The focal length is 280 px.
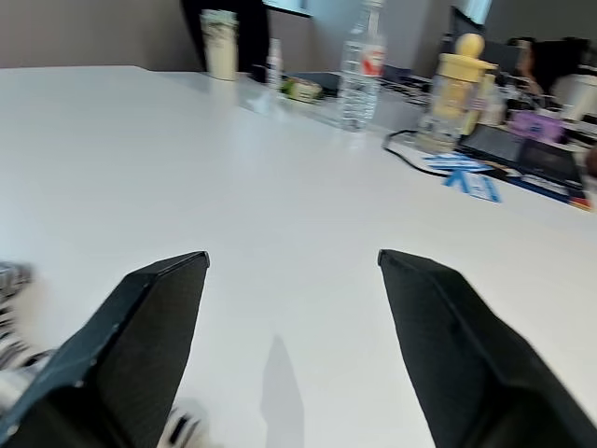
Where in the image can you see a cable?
[407,161]

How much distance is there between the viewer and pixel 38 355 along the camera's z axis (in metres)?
0.147

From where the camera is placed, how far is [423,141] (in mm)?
563

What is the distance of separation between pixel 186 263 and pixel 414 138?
59.1cm

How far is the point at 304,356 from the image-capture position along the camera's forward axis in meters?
0.180

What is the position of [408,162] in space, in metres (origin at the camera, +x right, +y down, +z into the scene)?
(0.196, -0.138, 0.501)

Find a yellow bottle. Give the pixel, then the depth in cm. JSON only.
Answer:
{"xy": [451, 89], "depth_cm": 50.8}

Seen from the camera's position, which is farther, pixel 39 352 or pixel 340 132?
pixel 340 132

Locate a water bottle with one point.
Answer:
[360,79]

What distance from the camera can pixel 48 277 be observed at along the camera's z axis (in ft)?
0.635

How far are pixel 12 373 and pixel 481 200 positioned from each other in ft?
1.731

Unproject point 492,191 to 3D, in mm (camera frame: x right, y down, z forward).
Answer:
(316, -79, 460)

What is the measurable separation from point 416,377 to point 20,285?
235 millimetres

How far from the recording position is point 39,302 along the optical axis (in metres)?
0.177

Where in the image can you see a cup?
(219,44)

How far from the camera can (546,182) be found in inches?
20.66

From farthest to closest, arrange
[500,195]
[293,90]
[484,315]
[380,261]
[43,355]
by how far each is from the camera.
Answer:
1. [293,90]
2. [500,195]
3. [43,355]
4. [380,261]
5. [484,315]

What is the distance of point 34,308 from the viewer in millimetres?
174

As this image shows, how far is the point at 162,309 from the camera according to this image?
0.071 meters

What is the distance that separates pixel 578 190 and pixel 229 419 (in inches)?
27.33

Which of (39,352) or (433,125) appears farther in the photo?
(433,125)
